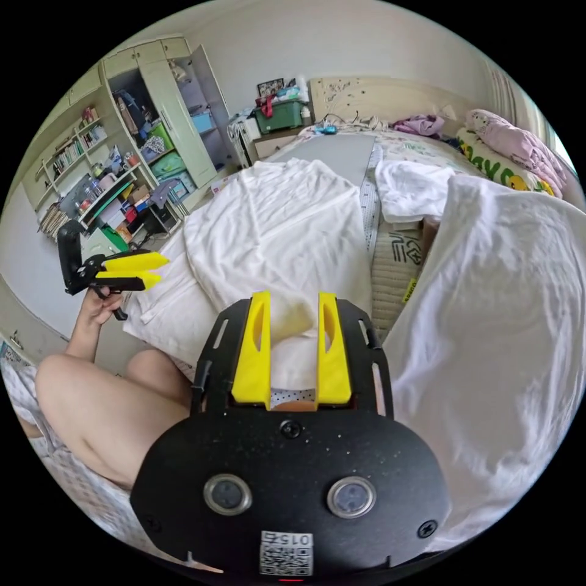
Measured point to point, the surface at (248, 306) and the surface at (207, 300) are 192mm apart.
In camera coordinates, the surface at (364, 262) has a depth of 230mm.
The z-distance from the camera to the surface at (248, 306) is 101mm.
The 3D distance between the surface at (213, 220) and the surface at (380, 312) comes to 421mm.
